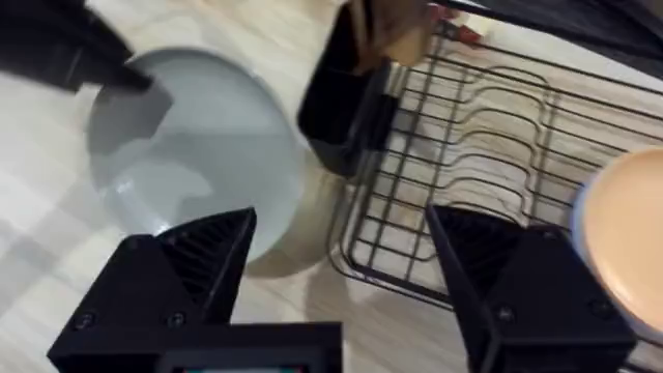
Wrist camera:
Prompt: How far is the black utensil holder at (342, 98) from me, looking through this camera in inches? Leave out the unit.
Response: 16.1

Prompt: Tell me the distance from the camera to pixel (325, 139). Use inches. Leave out the unit.
Response: 16.4

Prompt: what depth is pixel (400, 259) at
Use inches. Leave out the unit.
Response: 16.3

Prompt: Check if pixel (136, 207) is closer to camera than pixel (333, 207).
Response: Yes.

Prompt: Estimate depth: pixel (570, 153). Use inches. Leave out the unit.
Response: 17.3

Prompt: depth of pixel (624, 88)
Use inches. Leave out the unit.
Response: 18.0

